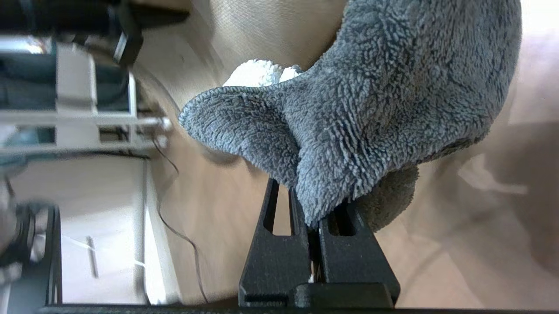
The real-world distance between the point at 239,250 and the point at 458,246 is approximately 47 centimetres.
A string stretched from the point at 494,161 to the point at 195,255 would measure 99 centimetres.
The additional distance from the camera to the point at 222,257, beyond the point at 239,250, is 10 centimetres.
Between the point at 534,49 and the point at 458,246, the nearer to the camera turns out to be the point at 534,49.
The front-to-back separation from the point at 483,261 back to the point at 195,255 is 78 centimetres.
